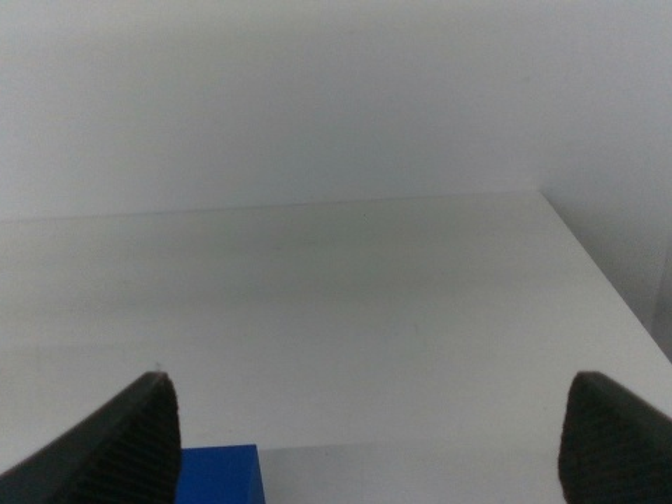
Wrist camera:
How big is the depth gap between the spot at pixel (423, 249) and the spot at pixel (373, 321)? In millimeters, please. Roughly is fine. Number only. Answer: 94
Report the point-to-point distance between the spot at pixel (175, 349) and the spot at pixel (373, 321). In millimeters, please. Roughly is fine. Number only. Answer: 139
Tell me how far into the scene the spot at pixel (643, 93) sits, measured from the camera. In millimeters, please. Roughly is fine. Number only. Answer: 601
Judging by depth only, is the spot at pixel (413, 469) nearer to the viewer than the spot at pixel (504, 340)? Write 1 for yes and 0 for no. Answer: 1
The spot at pixel (471, 300) from the spot at pixel (504, 340), distance? In millimeters, please. Roughly is fine. Number only. Answer: 54
Checking: how far is the spot at pixel (471, 300) from my camera right now? In millimeters, please. Roughly is fine. Number only. Answer: 469
